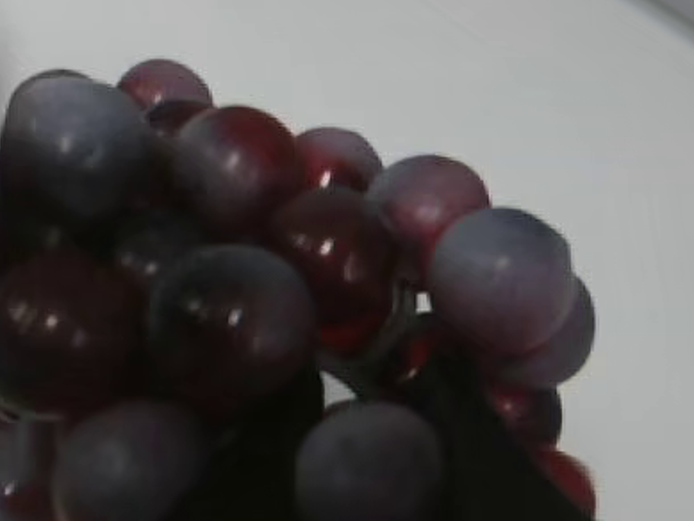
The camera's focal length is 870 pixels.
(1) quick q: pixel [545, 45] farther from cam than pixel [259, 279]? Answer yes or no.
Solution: yes
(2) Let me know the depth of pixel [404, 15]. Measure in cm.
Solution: 41.3
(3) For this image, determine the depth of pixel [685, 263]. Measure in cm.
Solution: 43.2
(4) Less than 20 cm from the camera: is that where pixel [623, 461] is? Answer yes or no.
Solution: no
